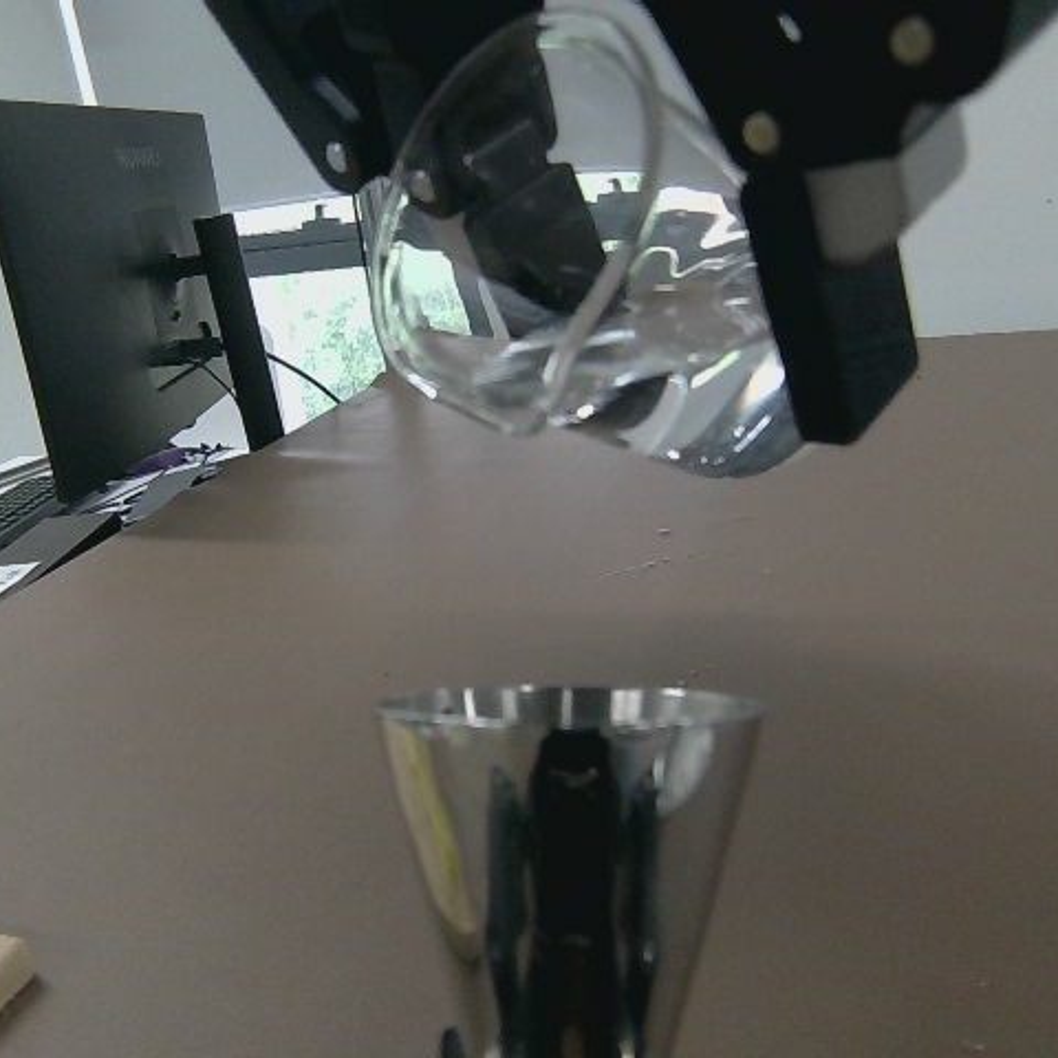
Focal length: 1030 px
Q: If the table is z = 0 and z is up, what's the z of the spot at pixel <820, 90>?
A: 25.9 cm
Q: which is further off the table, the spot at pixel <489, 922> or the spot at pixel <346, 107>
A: the spot at pixel <346, 107>
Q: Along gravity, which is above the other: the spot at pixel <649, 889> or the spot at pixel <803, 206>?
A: the spot at pixel <803, 206>
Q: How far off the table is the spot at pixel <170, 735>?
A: 0.0 cm
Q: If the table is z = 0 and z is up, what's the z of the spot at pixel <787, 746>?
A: 0.0 cm
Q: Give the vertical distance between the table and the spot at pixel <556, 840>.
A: 17.6 cm
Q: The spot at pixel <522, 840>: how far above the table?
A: 17.6 cm
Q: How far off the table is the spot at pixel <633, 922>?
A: 16.2 cm
